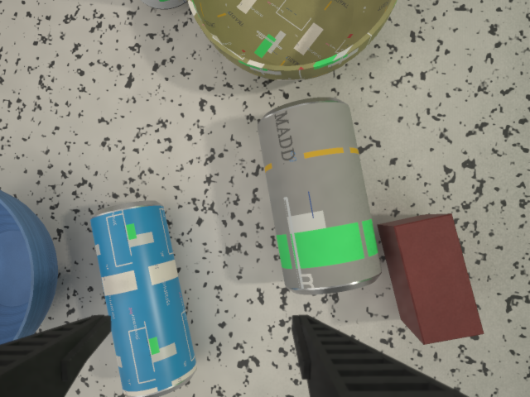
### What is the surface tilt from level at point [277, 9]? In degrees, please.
0°.

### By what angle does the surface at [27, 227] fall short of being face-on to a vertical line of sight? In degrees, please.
88°.

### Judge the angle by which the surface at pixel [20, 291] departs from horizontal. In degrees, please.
0°.

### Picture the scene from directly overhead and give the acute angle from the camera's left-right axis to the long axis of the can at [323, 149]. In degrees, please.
80°.

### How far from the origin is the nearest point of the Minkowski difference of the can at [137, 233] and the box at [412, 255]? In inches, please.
6.1in.

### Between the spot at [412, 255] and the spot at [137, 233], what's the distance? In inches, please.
7.2in.

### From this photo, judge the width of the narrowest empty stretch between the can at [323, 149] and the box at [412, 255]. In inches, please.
0.4in.

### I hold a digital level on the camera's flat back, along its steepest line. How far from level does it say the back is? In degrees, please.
8°.

